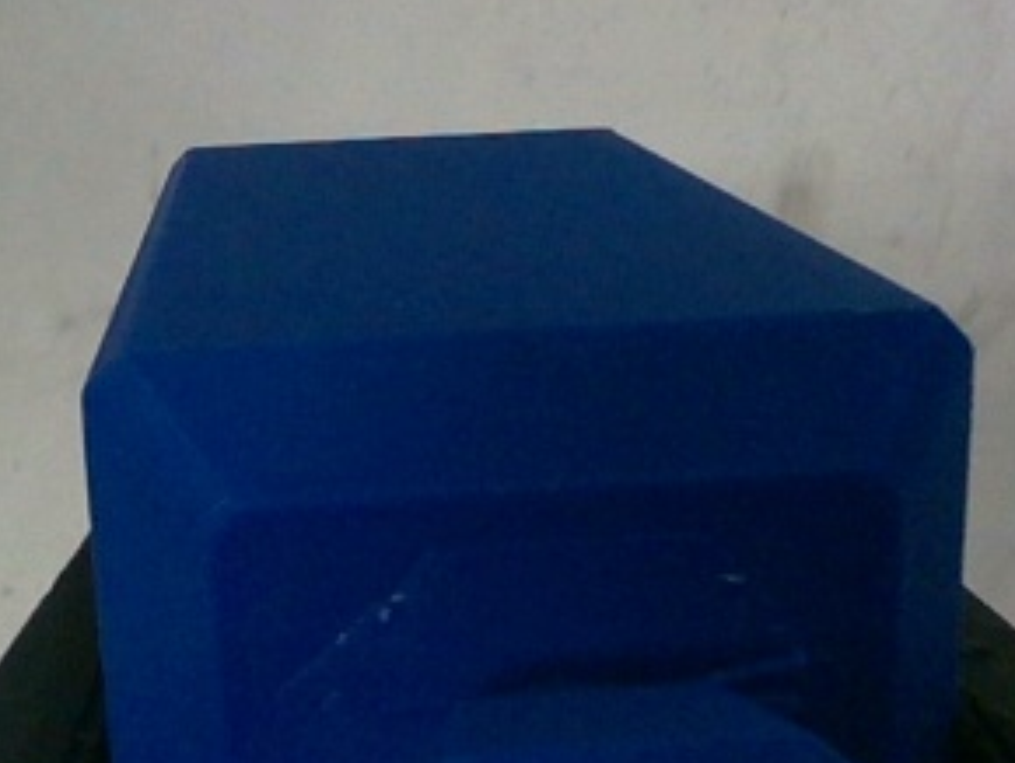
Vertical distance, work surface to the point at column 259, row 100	0 millimeters
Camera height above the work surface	243 millimeters
